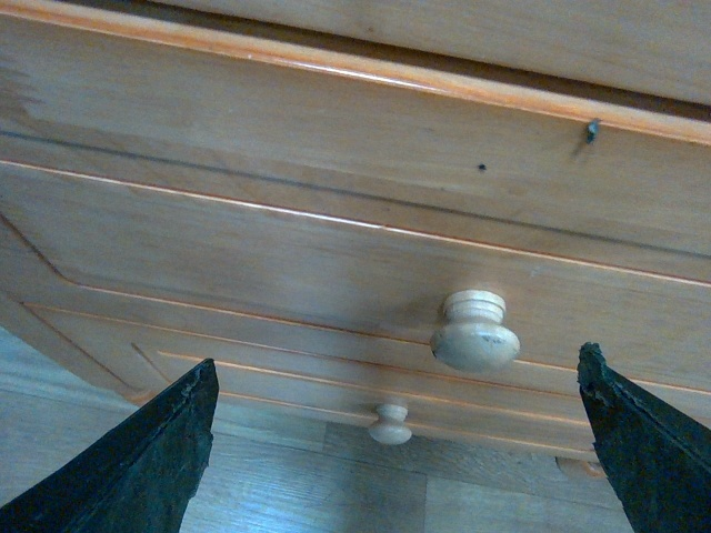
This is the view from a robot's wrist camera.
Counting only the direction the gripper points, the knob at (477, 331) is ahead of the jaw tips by 1.5 centimeters.
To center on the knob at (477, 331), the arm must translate right.
